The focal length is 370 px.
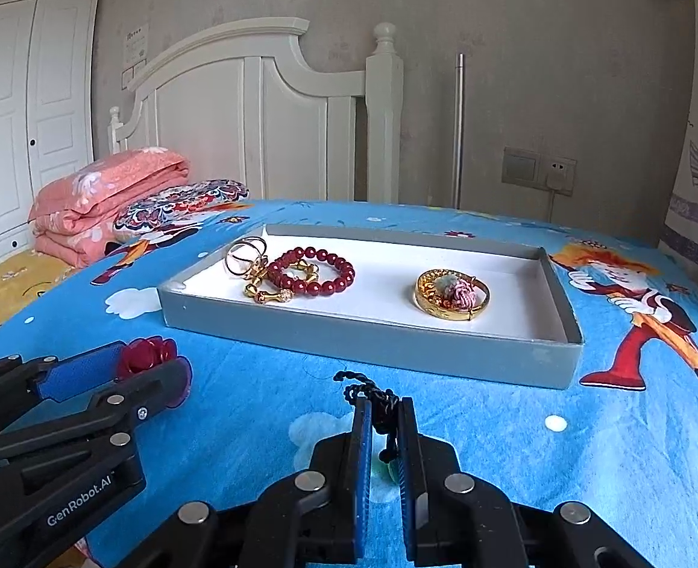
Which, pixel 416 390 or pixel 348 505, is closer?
pixel 348 505

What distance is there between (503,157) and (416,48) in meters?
0.357

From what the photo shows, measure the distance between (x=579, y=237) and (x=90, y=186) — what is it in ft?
4.173

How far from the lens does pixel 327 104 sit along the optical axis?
0.932 meters

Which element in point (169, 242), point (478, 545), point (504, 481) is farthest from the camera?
point (169, 242)

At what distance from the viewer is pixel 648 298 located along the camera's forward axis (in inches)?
11.64

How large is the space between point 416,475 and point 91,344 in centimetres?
29.0

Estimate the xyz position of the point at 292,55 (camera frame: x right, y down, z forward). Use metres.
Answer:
(-0.176, -0.664, 0.926)

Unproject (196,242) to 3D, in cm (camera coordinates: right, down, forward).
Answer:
(-20.4, -5.7, 46.6)

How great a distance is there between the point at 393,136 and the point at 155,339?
84.0cm

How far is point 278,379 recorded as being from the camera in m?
0.212

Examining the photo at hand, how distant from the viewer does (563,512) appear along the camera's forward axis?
53 mm

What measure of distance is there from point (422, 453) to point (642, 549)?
0.122 meters

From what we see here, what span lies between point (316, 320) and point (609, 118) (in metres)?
0.836

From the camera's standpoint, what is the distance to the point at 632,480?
4.74 inches

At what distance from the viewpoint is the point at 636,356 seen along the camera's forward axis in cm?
20.9

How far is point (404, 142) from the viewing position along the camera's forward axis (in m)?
0.916

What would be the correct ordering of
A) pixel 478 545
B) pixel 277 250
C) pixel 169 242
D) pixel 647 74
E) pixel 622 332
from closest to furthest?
pixel 478 545
pixel 622 332
pixel 277 250
pixel 169 242
pixel 647 74

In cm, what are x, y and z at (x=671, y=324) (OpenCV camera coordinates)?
(29.5, 2.9, 24.5)

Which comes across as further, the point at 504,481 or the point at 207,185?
the point at 207,185

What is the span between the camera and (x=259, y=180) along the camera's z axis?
1.141 metres

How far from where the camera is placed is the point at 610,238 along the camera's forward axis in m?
0.490

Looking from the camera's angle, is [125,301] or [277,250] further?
[277,250]
